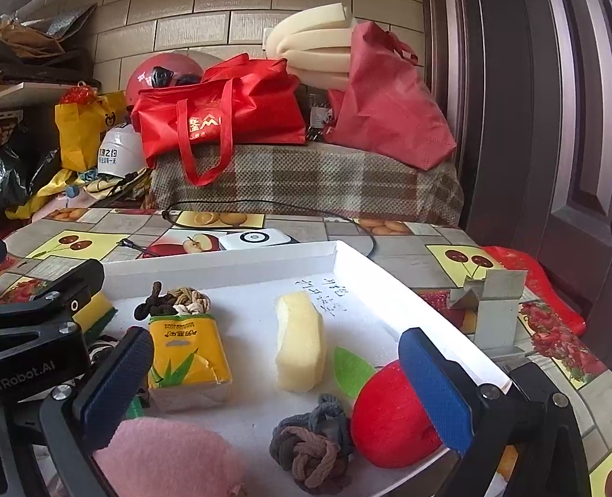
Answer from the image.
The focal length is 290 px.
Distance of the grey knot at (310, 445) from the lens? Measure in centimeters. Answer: 11.8 centimeters
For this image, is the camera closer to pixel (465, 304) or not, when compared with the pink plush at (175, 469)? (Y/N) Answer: N
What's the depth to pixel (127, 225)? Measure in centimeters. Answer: 43.8 centimeters
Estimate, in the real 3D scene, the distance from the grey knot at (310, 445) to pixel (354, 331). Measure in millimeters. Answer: 140 millimeters
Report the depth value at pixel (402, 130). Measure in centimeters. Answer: 54.1 centimeters
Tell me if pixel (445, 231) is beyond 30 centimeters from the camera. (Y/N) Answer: Y
